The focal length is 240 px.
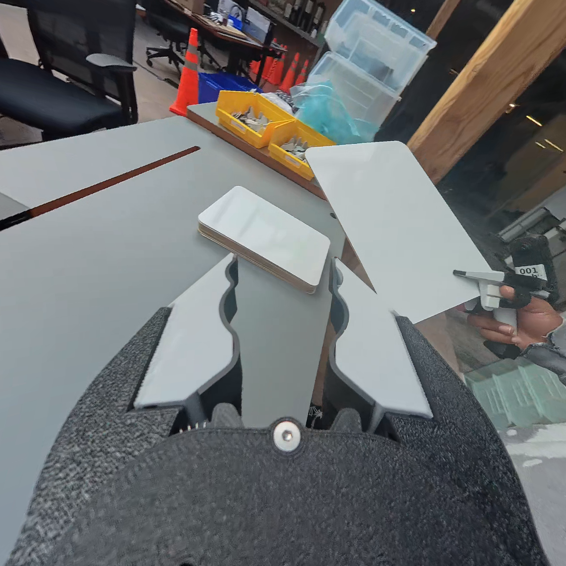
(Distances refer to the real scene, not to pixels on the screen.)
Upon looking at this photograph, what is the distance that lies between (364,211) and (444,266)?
0.493ft

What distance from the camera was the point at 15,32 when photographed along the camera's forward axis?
2.12 m

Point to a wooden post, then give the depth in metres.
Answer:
(490, 76), 0.791 metres

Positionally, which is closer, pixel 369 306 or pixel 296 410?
pixel 369 306

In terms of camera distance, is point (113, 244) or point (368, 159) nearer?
point (368, 159)

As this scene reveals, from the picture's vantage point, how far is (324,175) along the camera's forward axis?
1.245ft

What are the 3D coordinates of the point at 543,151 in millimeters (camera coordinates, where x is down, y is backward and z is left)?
(-2453, -4446, -4870)

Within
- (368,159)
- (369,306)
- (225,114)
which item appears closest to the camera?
(369,306)

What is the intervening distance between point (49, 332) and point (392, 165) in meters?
0.60

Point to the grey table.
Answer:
[122, 275]

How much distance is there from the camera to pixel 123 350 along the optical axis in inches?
2.98

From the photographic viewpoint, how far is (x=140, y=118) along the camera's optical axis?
221.6 centimetres

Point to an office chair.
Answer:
(61, 76)

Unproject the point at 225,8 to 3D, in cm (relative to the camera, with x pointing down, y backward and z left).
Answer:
(-373.5, -323.0, 78.8)

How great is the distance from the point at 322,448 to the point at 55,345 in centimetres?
41.6

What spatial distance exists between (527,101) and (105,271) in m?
6.92

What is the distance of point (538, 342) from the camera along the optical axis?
1.161 feet

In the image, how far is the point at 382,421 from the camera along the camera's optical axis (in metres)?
0.06

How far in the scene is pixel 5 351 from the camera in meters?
0.29

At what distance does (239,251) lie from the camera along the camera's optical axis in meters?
0.56

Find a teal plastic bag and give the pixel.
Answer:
[330,116]
